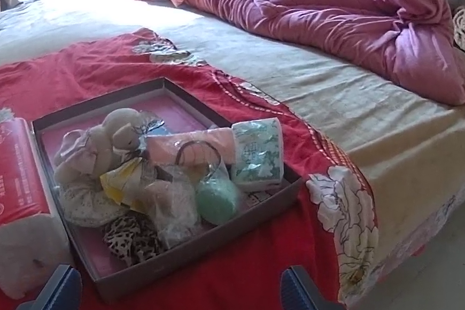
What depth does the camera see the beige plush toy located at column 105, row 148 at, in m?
I'd say 0.309 m.
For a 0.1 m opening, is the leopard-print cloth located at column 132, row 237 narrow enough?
Yes
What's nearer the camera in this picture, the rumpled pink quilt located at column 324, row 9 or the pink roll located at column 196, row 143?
The pink roll is nearer the lens.
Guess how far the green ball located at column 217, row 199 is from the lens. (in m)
Somewhere near 0.289 m.
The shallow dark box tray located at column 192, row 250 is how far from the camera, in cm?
It's 28.2 cm away.
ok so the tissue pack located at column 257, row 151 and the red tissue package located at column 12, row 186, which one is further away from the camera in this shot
The tissue pack is the farther one.
